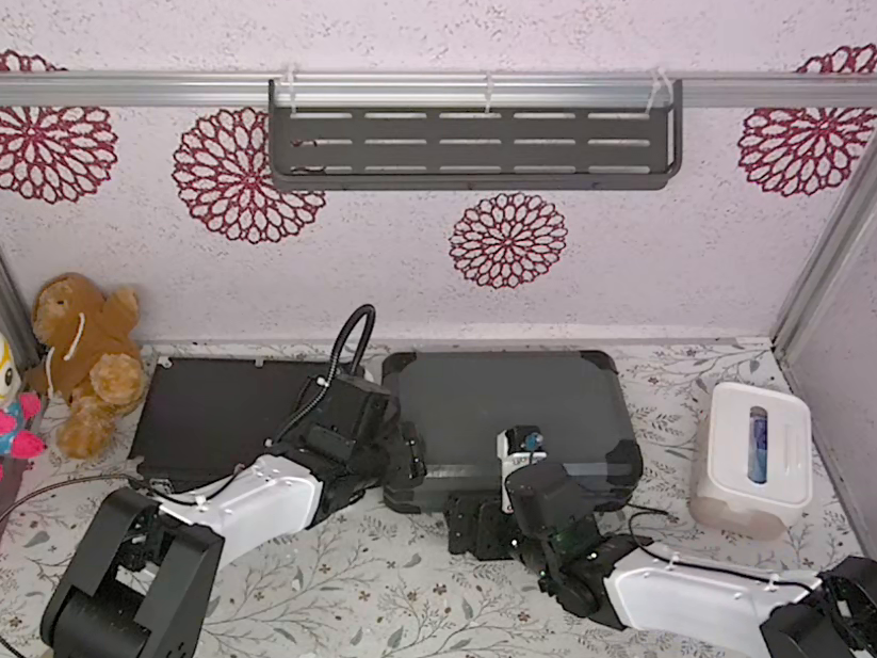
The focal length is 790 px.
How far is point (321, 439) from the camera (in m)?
0.80
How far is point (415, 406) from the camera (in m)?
1.05
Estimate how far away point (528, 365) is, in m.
1.08
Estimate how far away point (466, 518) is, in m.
0.87
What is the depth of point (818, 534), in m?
1.03
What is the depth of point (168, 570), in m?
0.54
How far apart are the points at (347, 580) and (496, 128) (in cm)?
57.6
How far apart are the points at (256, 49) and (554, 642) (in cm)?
77.7
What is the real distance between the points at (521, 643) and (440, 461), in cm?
23.5
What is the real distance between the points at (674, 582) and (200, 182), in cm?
78.8
